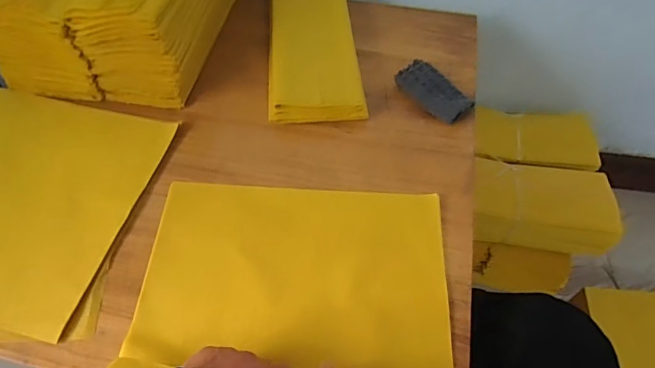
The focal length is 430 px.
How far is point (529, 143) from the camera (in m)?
0.807
